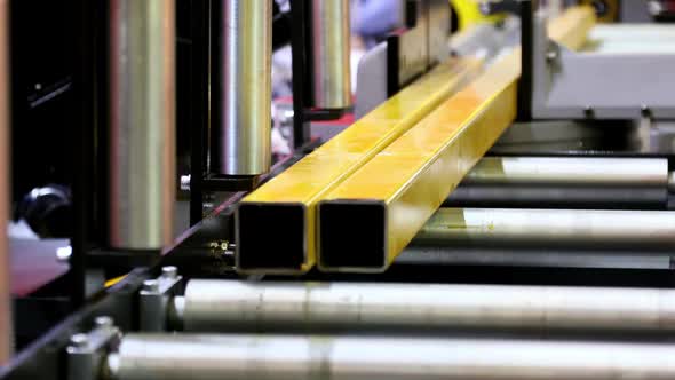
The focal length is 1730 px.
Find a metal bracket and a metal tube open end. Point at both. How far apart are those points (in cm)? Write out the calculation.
Metal bracket: at (158, 300), depth ≈ 206.7 cm
Metal tube open end: at (271, 238), depth ≈ 197.0 cm
Difference in the image plane ≈ 15.8 cm
Depth difference = 206.7 − 197.0 = 9.7 cm
Straight-line distance = √(difference in the image plane² + depth difference²) = √(15.8² + 9.7²) = 18.5 cm
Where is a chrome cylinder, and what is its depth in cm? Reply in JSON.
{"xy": [570, 171], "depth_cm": 269.0}
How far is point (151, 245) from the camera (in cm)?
191.7
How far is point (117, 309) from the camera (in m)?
2.010
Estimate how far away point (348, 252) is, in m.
1.976
